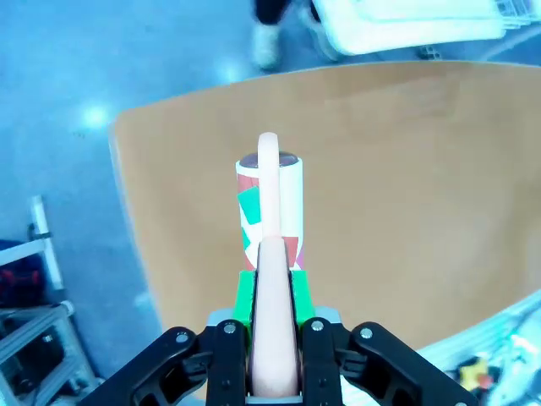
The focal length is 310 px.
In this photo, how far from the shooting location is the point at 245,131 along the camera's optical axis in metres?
0.511

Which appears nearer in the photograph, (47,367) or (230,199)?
(230,199)

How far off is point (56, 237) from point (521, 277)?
1.854 meters

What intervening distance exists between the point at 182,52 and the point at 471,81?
47.24 inches

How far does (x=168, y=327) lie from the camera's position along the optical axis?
1.740 ft

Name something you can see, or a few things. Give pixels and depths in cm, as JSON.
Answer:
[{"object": "lint roller", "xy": [270, 203], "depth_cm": 15.0}, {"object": "table", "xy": [406, 185], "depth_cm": 53.4}]

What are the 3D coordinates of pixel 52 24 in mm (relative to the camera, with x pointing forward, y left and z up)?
(1177, 1217, 1023)

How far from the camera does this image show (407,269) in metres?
0.546

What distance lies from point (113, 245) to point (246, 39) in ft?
3.757

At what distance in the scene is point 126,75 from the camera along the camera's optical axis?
1245mm

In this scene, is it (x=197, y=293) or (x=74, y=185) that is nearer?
(x=197, y=293)

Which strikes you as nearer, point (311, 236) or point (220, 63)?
point (311, 236)

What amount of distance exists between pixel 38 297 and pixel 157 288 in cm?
132.1

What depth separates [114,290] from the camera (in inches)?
52.20

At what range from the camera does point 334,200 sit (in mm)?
529

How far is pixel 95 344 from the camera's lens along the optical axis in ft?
4.390

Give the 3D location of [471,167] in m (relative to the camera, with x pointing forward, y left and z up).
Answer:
(0.540, -0.419, 0.084)

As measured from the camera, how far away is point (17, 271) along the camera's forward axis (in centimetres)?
111.0
